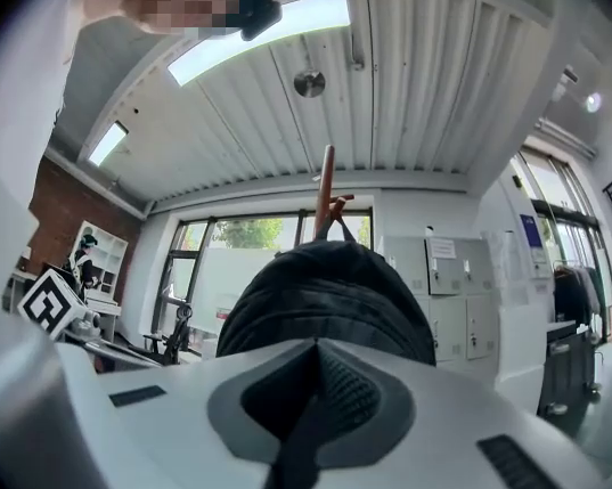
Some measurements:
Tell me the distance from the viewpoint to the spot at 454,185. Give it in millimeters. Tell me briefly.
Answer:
Relative to the camera, the spot at 454,185 sits at a depth of 1641 millimeters.
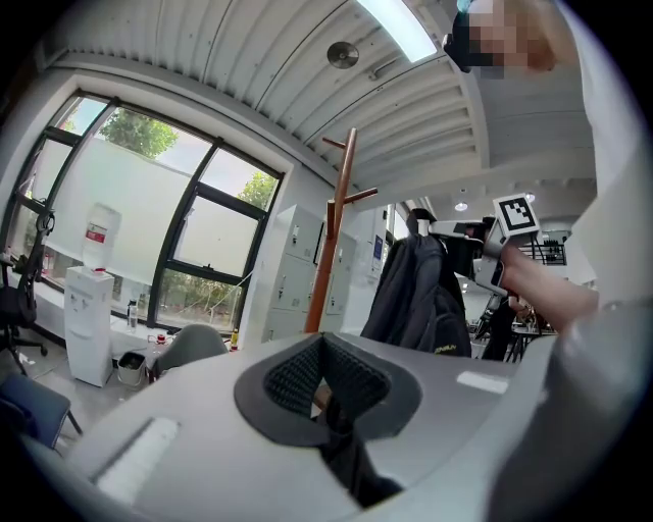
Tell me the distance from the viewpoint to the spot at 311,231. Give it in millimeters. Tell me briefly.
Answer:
Relative to the camera, the spot at 311,231 sits at a depth of 1401 millimeters.
